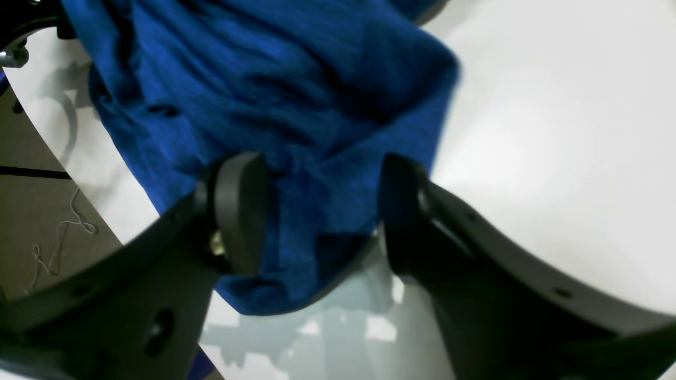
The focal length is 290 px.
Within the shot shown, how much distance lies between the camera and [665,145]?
11.0cm

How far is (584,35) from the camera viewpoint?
12.0 centimetres

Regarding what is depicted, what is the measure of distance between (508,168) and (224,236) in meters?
0.12

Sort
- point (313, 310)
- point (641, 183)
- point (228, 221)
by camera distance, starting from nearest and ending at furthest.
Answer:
point (228, 221)
point (641, 183)
point (313, 310)

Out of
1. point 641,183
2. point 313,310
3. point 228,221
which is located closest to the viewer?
point 228,221

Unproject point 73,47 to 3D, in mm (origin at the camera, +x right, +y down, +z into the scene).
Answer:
(-214, -116, 231)

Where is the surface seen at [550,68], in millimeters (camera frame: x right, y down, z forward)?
(92, -53, 123)

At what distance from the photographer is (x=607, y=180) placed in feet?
0.38

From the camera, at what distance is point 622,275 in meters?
0.11

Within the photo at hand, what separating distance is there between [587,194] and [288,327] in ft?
0.51

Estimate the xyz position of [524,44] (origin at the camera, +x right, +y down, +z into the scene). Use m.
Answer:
(0.083, -0.065, 0.127)

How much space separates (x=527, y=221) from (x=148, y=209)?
22.4 centimetres

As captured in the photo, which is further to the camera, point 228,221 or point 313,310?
point 313,310

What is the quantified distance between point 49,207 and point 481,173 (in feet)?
5.90

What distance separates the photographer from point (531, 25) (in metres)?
0.13

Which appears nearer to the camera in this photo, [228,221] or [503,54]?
[228,221]

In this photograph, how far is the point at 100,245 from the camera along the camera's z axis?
1192 millimetres

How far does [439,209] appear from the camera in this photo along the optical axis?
74mm

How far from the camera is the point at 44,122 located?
24.0 centimetres

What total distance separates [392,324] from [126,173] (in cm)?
20.5

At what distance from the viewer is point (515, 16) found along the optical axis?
0.13 metres

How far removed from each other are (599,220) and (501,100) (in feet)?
0.21

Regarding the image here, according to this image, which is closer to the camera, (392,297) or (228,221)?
(228,221)
